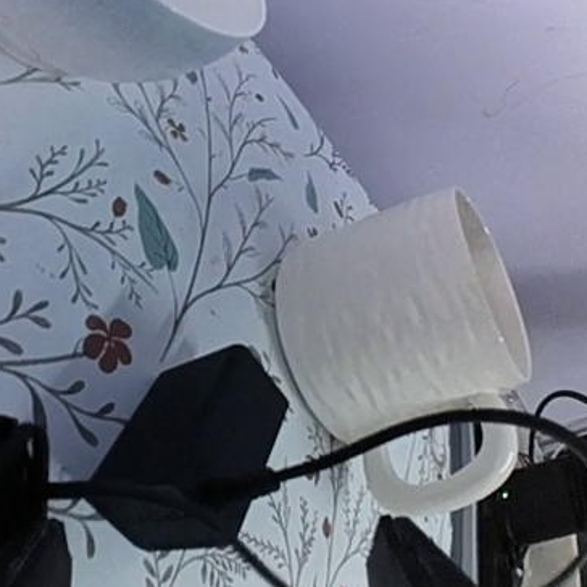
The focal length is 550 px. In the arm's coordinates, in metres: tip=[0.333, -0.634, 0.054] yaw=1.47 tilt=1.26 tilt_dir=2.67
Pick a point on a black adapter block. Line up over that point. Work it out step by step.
Black adapter block: pixel (207, 423)
Going straight down, the gripper lands at: (78, 557)
Offset right in the image ~ 0.011 m
Offset up in the image ~ 0.032 m
Image right, in the arm's axes = (cos(yaw), sin(yaw)) = (cos(1.47), sin(1.47)) = (0.101, 0.995)
Image up, in the arm's axes = (-sin(yaw), cos(yaw)) = (-0.995, 0.101)
Move = offset right * image right + offset up * image up = 0.011 * (0.101, 0.995) + 0.032 * (-0.995, 0.101) = (-0.031, 0.014) m
Target = tip + move = (0.333, -0.634) + (-0.031, 0.014) = (0.302, -0.620) m
Length of the move = sqrt((-0.031)**2 + 0.014**2) = 0.034 m
Lined up already (within 0.02 m)? 0.034 >= 0.02, so no
